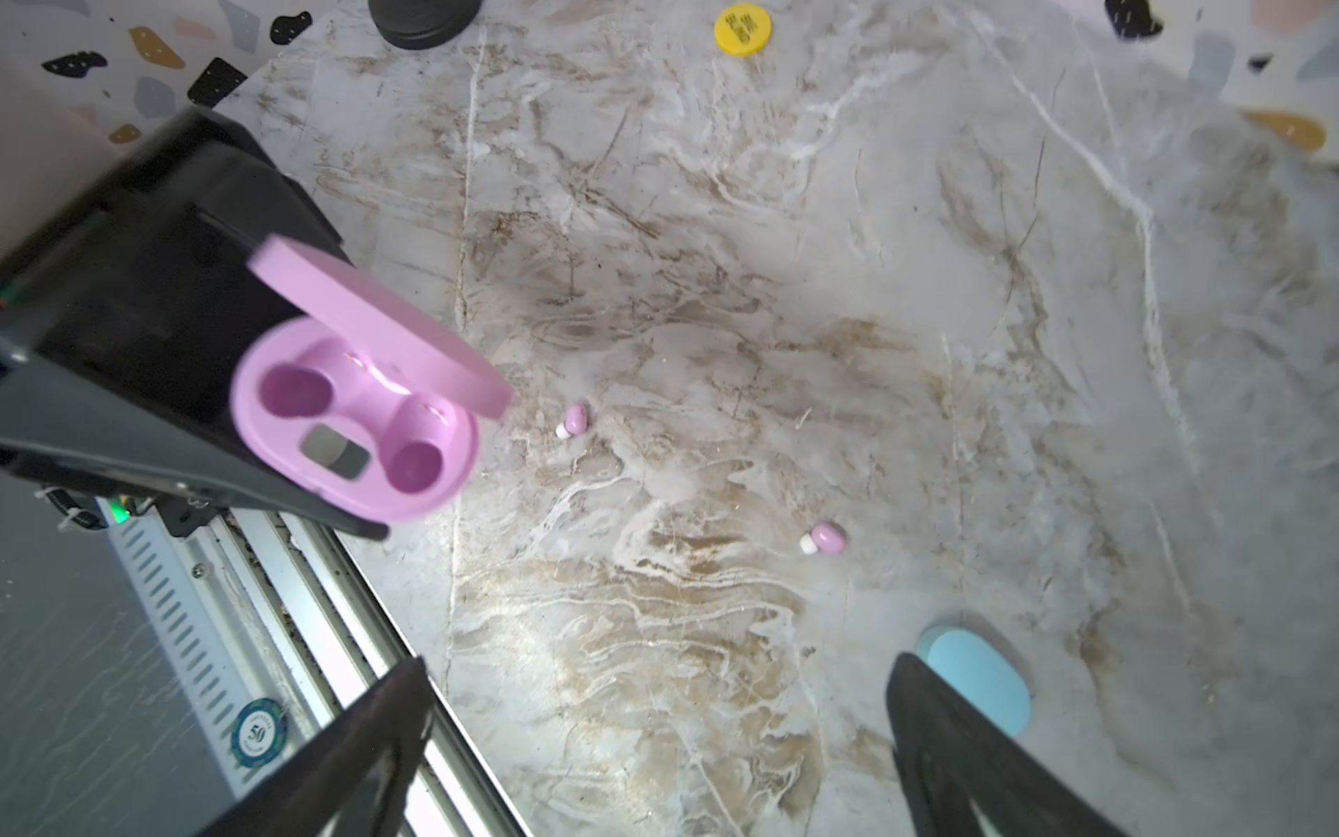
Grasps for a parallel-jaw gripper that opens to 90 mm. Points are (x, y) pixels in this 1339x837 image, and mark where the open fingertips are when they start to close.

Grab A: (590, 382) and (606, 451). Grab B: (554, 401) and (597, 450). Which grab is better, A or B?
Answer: B

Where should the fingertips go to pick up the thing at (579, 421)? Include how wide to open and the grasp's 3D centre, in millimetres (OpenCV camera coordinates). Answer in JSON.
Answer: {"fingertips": [[557, 412], [594, 442]], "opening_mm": 38, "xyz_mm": [-64, 9, 351]}

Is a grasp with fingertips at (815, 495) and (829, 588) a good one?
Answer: Yes

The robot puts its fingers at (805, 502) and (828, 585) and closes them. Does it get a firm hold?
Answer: Yes

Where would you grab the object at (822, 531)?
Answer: [[817, 509], [822, 572]]

